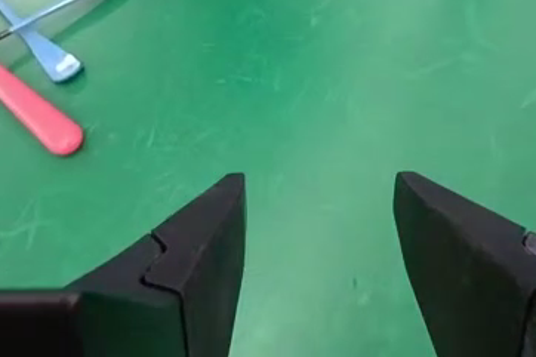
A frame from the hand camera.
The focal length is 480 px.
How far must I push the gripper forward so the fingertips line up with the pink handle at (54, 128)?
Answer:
6.0 in
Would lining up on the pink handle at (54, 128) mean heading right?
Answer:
No
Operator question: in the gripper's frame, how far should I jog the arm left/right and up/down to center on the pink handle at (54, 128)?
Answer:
Left 5.3 in, then down 1.8 in
